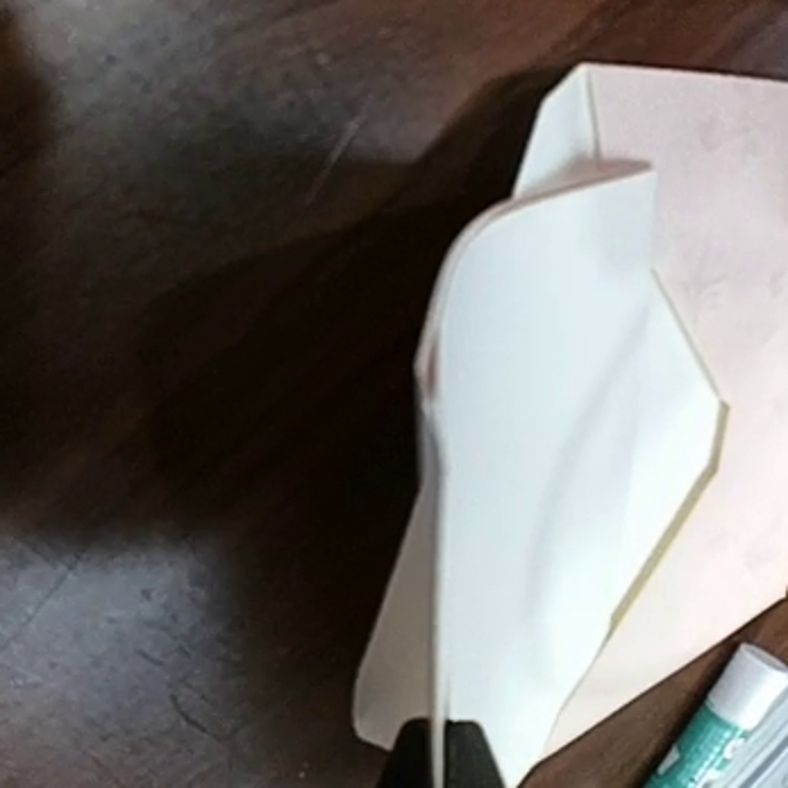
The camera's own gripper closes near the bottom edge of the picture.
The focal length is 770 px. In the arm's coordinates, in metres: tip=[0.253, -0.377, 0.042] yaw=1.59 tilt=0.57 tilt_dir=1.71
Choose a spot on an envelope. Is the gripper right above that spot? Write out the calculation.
Envelope: pixel (632, 366)
Where the gripper would land: (320, 603)
Gap right in the image ≈ 0.063 m
Gap up in the image ≈ 0.032 m
Image right, in the arm's axes = (cos(yaw), sin(yaw)) = (cos(1.59), sin(1.59)) = (-0.019, 1.000)
Image up, in the arm's axes = (-sin(yaw), cos(yaw)) = (-1.000, -0.019)
Move = gap right · image right + gap up · image up = 0.063 · (-0.019, 1.000) + 0.032 · (-1.000, -0.019) = (-0.033, 0.062) m
New position = tip + move = (0.253, -0.377) + (-0.033, 0.062) = (0.220, -0.315) m
Length of the move = √((-0.033)² + 0.062²) = 0.070 m
Lined up (within 0.02 m)? 0.070 ≥ 0.02, so no
